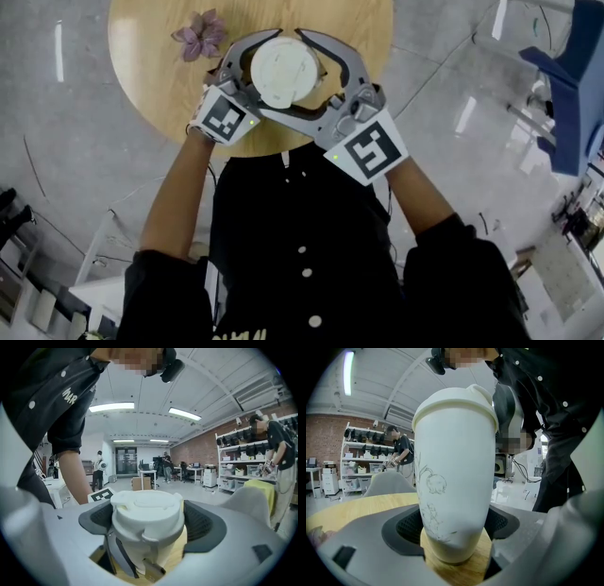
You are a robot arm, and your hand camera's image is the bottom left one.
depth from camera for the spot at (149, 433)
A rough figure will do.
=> 415 cm
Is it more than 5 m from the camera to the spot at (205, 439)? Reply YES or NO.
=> NO
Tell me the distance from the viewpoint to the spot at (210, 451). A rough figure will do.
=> 260 cm
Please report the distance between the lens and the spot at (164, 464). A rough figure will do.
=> 373 cm
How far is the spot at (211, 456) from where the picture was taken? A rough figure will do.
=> 259 cm
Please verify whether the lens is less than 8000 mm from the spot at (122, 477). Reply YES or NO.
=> YES
